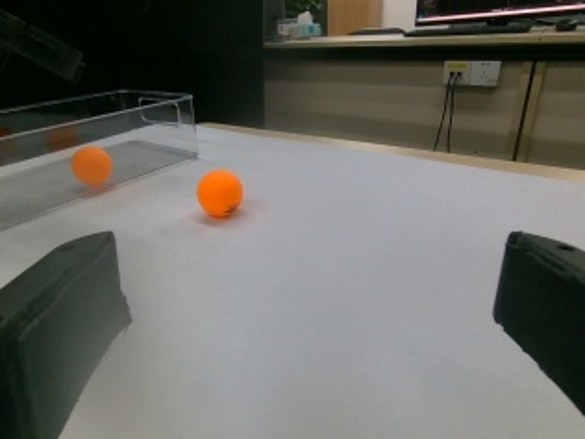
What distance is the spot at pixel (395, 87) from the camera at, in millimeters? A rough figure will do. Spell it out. one thousand five hundred eighty-three millimetres
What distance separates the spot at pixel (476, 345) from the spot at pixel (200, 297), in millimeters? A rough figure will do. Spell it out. one hundred fifty-six millimetres
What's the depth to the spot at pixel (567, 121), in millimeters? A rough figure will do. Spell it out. one thousand three hundred thirty-three millimetres
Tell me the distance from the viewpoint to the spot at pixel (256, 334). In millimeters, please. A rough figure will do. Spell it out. two hundred seventeen millimetres
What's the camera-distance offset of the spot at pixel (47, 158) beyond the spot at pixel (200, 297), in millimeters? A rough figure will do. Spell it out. one hundred five millimetres
